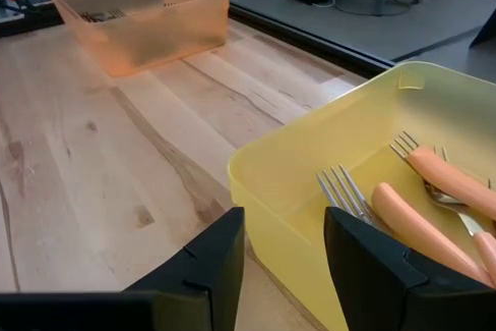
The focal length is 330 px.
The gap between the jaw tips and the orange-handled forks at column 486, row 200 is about 16.3cm.
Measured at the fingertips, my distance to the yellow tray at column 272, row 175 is 9.2cm.
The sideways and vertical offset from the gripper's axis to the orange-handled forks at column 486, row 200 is 13.0cm to the right and 3.5cm down.
